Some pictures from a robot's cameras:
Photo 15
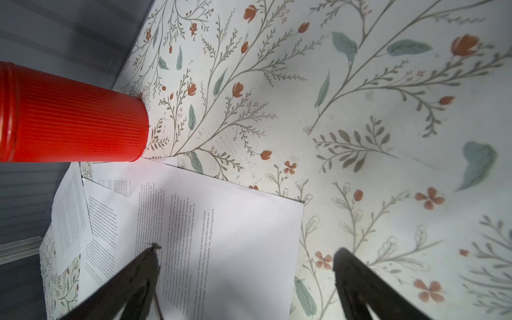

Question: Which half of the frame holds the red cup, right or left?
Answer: Left.

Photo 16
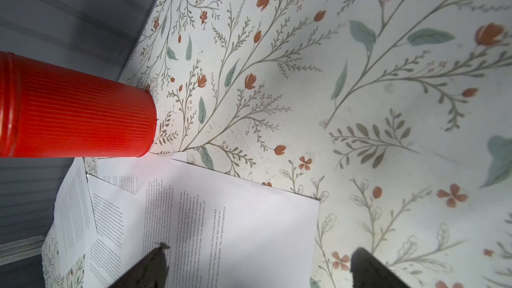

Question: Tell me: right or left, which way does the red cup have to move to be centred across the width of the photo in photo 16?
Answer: Right.

